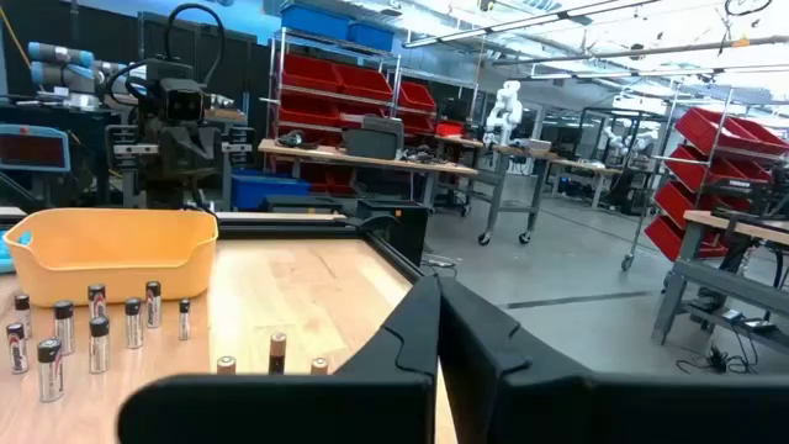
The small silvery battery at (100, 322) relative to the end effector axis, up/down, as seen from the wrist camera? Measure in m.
0.140 down
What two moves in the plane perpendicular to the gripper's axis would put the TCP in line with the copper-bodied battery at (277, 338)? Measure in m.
0.123 left / 0.174 down
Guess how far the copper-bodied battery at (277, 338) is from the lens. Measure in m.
0.371
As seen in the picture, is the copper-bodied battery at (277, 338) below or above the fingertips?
below
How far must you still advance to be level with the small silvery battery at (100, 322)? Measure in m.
0.189
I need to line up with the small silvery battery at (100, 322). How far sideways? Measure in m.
0.264 left
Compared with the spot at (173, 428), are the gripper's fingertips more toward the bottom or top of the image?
top
